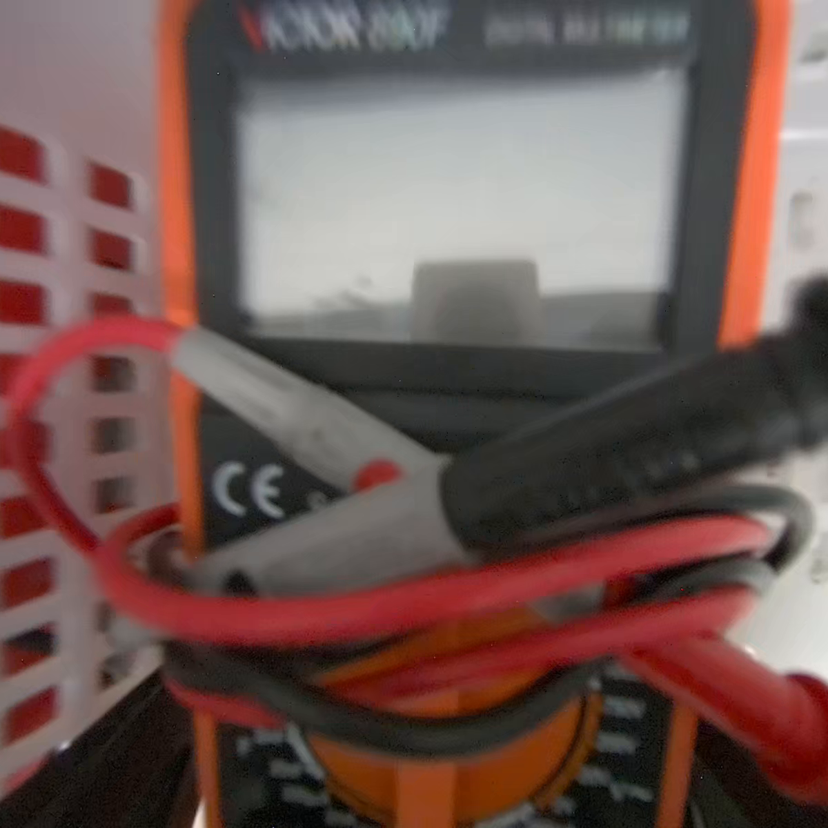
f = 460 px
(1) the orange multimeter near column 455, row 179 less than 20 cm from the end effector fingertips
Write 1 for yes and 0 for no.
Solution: 1
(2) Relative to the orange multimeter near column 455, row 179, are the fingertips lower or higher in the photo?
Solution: lower
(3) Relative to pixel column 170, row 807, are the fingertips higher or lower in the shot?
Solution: higher
